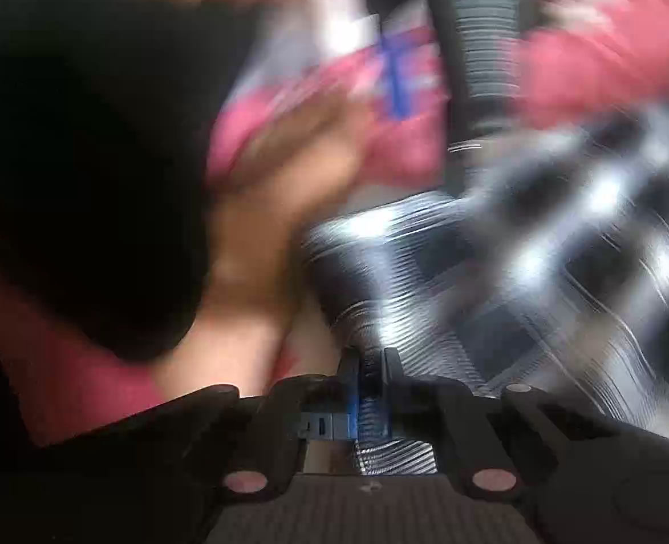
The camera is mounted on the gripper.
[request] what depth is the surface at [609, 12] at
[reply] It's about 28.8 cm away.
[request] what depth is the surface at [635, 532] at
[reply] It's about 3.6 cm away.
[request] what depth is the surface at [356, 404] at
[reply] It's about 9.5 cm away.
